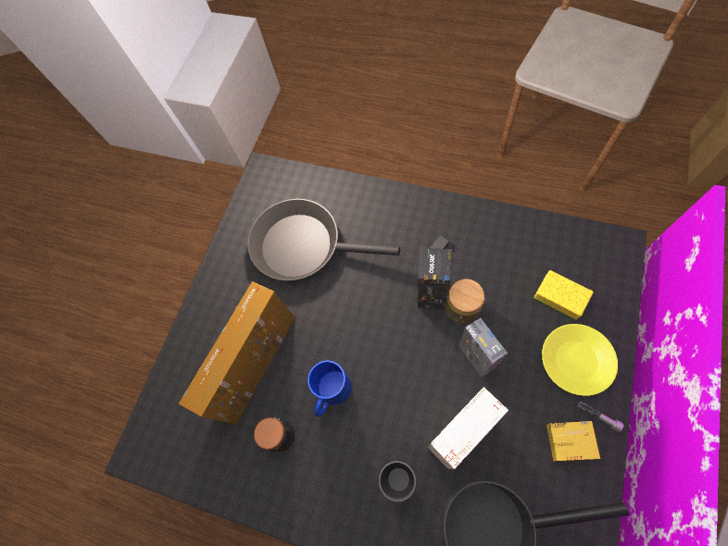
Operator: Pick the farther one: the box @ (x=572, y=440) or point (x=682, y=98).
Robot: Farther: point (x=682, y=98)
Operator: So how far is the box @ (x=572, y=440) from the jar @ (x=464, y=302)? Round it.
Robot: Estimated: 14 in.
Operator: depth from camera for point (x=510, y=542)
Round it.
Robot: 37 in.
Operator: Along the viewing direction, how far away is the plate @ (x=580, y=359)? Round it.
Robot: Looks like 41 in.
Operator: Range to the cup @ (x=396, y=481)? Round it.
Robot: Depth: 39 in.
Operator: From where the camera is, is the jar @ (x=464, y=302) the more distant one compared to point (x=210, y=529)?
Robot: No.
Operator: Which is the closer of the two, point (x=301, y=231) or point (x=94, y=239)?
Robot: Point (x=301, y=231) is in front.
